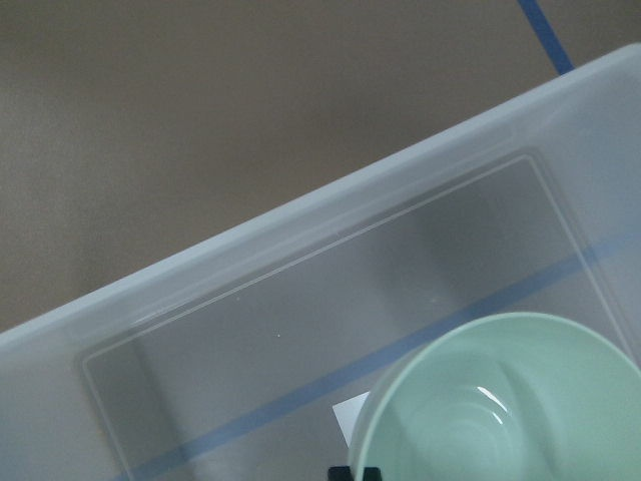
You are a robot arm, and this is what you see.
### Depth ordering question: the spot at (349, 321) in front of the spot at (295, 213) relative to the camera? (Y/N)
N

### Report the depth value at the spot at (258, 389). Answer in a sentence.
That's 10.6 inches.

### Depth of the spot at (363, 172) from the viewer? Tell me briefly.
Estimated at 6.8 inches.

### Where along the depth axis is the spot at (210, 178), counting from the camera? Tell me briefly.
Approximately 11.1 inches.

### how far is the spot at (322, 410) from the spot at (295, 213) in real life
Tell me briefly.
Close to 5.6 inches.

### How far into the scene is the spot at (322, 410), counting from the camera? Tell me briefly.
10.5 inches from the camera.

